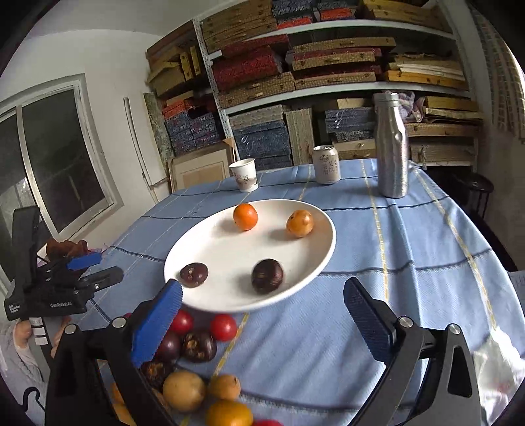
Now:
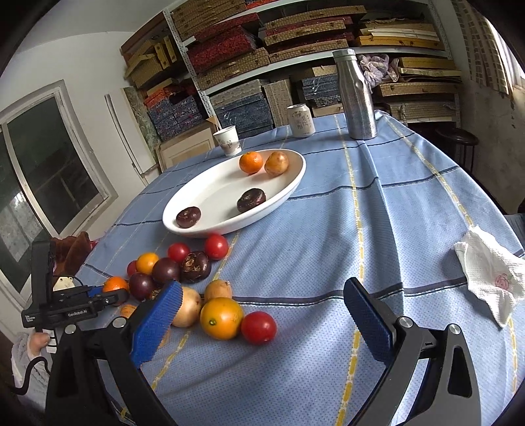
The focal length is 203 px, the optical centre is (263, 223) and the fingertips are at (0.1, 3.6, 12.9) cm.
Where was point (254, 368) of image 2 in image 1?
out of view
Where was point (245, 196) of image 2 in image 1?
[260, 270]
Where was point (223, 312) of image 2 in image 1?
[233, 421]
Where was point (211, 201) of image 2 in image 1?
[221, 257]
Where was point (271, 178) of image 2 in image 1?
[291, 240]
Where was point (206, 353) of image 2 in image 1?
out of view
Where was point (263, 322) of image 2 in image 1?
out of view
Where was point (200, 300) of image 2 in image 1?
[205, 390]
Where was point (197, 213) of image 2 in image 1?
[203, 273]
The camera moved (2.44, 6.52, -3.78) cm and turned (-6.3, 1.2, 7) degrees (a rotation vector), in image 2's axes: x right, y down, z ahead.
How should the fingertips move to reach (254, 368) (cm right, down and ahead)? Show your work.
Same point in image 1: out of view, so can't triangulate
Depth ≈ 11.8 cm
Right of the camera ≈ -0.7 cm
Down from the camera ≈ 10.5 cm
From the fingertips = (right, down, depth) - fingertips = (-0.7, 10.5, 11.8) - (0.1, 3.6, 12.9) = (-0.8, 6.9, -1.1) cm
If I closed now, would that point be between the fingertips? no
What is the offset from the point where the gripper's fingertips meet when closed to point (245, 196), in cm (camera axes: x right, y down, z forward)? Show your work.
Same point in image 1: (260, 270)
Lens distortion: small
Corrected for the turn = (260, 270) rotated by (6.3, -1.2, -7) degrees = (260, 247)
Parallax in y = 247 - 196 = 51 px
Pixels from centre = 247 - 223 = 24 px
Depth = (focal length * move down - pixels from centre * move ahead) / parallax = (203 * 6.52 - 24 * (-3.78)) / 51 = (1323.56 - (-90.72)) / 51 = 1414.28 / 51 = 27.7 cm
Right of the camera = (x - centre x) * depth / focal length = (245 - 263) * 27.7 / 203 = -2.5 cm
Down from the camera = (y - centre y) * depth / focal length = (196 - 223) * 27.7 / 203 = -3.7 cm
From the fingertips = (right, down, depth) - fingertips = (-2.5, -3.7, 27.7) - (0.1, 3.6, 12.9) = (-2.6, -7.3, 14.8) cm
If I closed now, would that point be between the fingertips? no
